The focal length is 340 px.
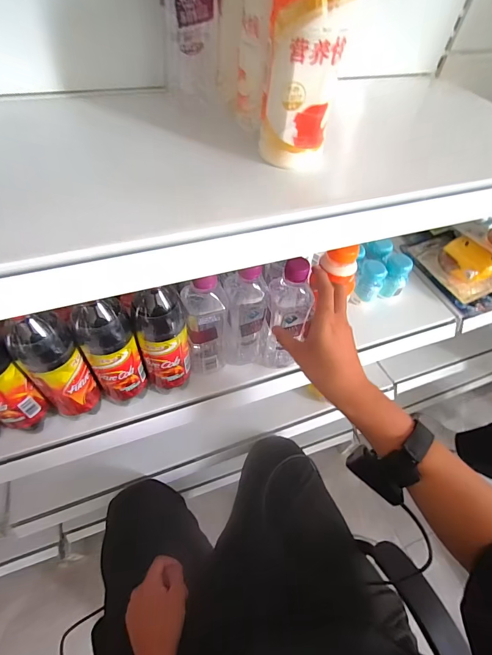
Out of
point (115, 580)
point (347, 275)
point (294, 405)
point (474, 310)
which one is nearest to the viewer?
point (347, 275)

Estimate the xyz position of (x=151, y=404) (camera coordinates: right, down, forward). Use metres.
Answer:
(-0.140, 0.114, 0.506)

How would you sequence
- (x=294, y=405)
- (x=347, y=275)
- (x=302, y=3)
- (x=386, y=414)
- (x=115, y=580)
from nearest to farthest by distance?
(x=302, y=3) < (x=386, y=414) < (x=347, y=275) < (x=115, y=580) < (x=294, y=405)

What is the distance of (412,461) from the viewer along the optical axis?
1.138 ft

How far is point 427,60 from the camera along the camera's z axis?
56.3cm

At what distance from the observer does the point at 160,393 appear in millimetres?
502

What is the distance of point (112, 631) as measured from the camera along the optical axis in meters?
0.554

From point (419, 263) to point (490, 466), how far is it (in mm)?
798

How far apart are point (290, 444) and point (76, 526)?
2.068ft

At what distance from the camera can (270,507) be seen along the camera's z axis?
599 millimetres

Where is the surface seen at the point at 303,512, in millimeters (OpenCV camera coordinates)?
(100, 321, 588)

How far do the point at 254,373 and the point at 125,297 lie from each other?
0.807 feet

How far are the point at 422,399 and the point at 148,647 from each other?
114.9 centimetres

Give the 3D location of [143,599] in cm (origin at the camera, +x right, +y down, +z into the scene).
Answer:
(-14.2, 37.7, 47.0)

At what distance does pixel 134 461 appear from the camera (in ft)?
2.369

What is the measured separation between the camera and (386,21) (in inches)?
21.50

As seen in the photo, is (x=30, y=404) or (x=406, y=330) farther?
(x=406, y=330)

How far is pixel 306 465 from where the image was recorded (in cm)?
66.1

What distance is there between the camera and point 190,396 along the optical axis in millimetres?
515

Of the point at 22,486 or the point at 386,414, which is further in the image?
the point at 22,486

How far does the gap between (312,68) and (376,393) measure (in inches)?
12.50

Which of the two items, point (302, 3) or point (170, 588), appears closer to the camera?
point (302, 3)

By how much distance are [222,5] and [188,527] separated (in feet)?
2.598
